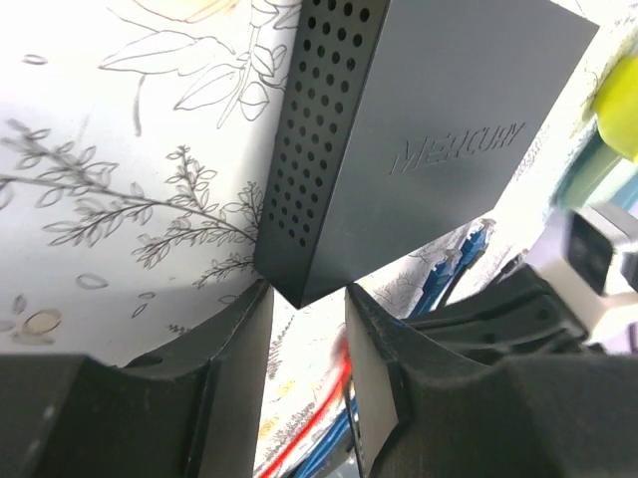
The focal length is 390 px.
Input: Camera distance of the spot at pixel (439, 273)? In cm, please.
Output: 29.0
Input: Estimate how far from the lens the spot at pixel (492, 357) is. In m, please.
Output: 0.234
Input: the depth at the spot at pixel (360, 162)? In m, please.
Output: 0.104
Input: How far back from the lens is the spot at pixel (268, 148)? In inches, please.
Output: 4.4
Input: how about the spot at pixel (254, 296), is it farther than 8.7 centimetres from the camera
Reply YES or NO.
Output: YES
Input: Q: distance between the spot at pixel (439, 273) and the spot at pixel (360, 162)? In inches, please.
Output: 8.2
